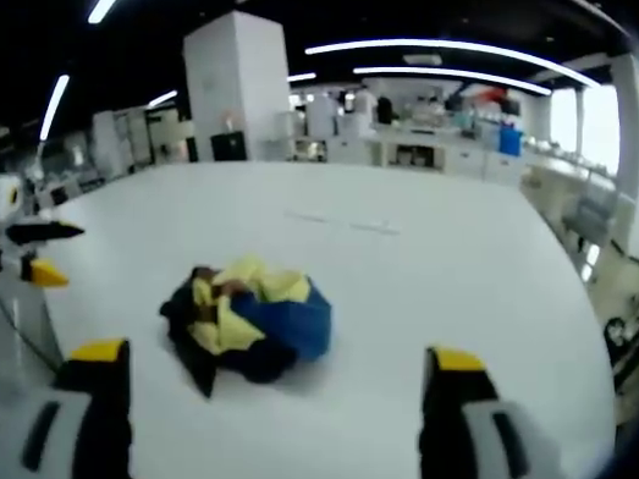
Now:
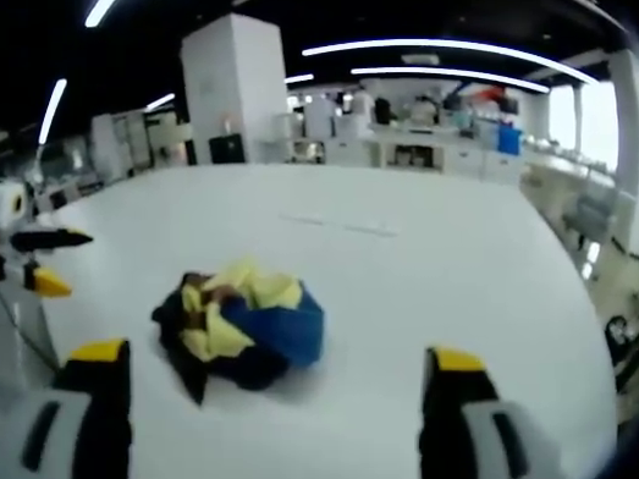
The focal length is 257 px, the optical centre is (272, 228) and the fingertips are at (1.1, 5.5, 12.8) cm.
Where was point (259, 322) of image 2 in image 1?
[269, 316]
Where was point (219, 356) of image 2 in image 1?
[229, 349]
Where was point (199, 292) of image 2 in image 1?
[210, 286]
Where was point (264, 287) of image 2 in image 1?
[272, 282]
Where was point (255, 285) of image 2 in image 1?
[264, 280]
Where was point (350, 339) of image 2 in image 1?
[354, 335]
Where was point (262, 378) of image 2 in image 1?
[270, 370]
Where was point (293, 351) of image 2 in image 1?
[302, 343]
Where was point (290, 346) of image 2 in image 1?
[298, 339]
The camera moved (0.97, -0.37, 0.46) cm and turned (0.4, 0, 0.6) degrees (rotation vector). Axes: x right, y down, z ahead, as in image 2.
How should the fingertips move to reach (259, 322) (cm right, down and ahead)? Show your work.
In image 1: (269, 316)
Lens distortion: too large to triangulate
Estimated depth ≈ 22.6 cm
Right of the camera ≈ -1.2 cm
Down from the camera ≈ 8.7 cm
Offset = (right, down, depth) − fingertips = (-1.2, 8.7, 22.6) − (1.1, 5.5, 12.8) = (-2.3, 3.2, 9.8) cm
Between the fingers? no
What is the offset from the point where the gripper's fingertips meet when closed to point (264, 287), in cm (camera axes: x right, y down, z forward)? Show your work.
In image 1: (272, 282)
Lens distortion: small
Corrected for the turn = (272, 282) rotated by (-0.4, 0, -0.6) degrees = (273, 284)
Parallax in x = 273 − 264 = 9 px, too small to triangulate
Estimated depth ≈ 30.5 cm
Right of the camera ≈ -0.9 cm
Down from the camera ≈ 7.2 cm
Offset = (right, down, depth) − fingertips = (-0.9, 7.2, 30.5) − (1.1, 5.5, 12.8) = (-2.0, 1.7, 17.7) cm
Between the fingers? no
